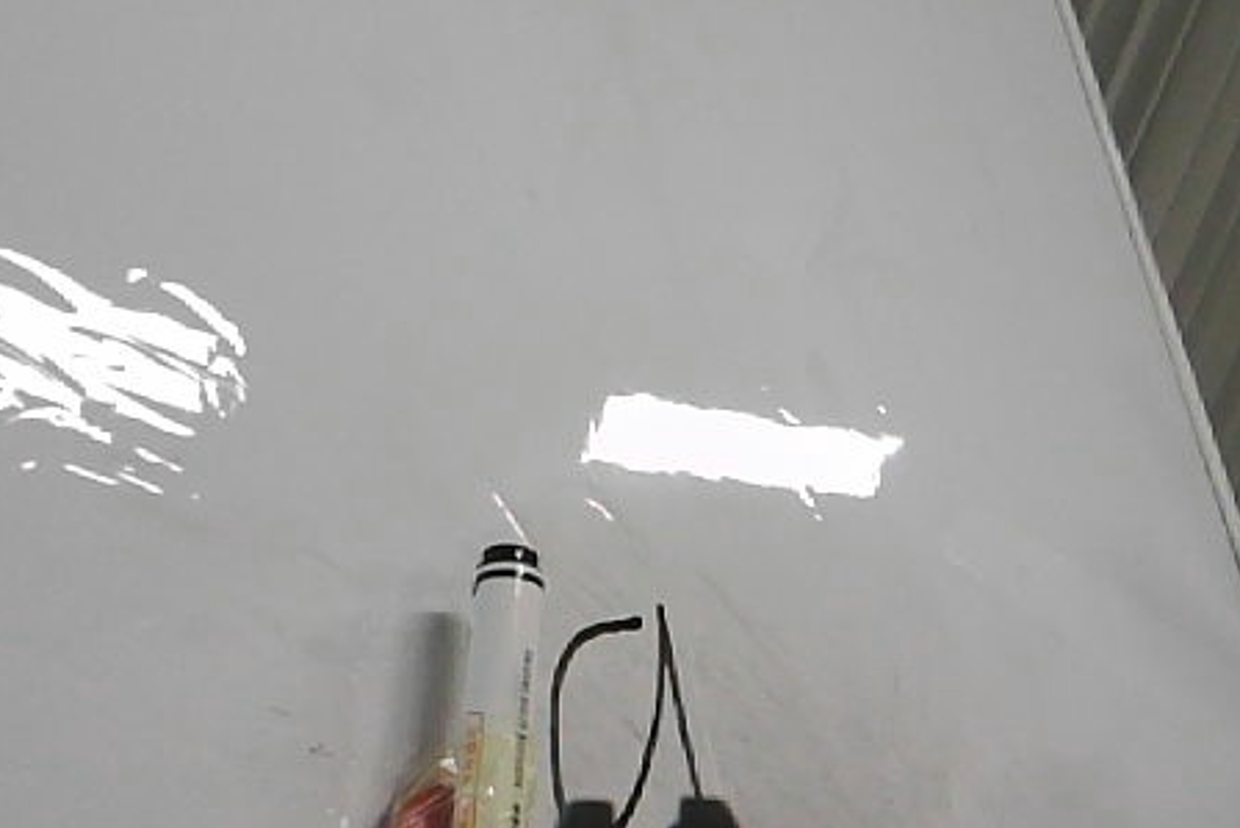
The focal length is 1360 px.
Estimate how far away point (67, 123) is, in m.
0.278
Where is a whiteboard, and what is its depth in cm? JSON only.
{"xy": [242, 261], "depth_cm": 29.8}
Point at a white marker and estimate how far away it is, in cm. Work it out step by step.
Location: (494, 801)
Endpoints: (461, 771), (532, 777)
Size in pixels = sqrt((532 - 461)^2 + (777 - 771)^2) = 71 px
Real size ≈ 1.5 cm
Distance from the camera = focal length * real size / size in pixels = 1360 * 1.5 / 71 = 28.7 cm
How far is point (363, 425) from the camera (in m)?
0.309
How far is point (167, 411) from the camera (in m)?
0.273
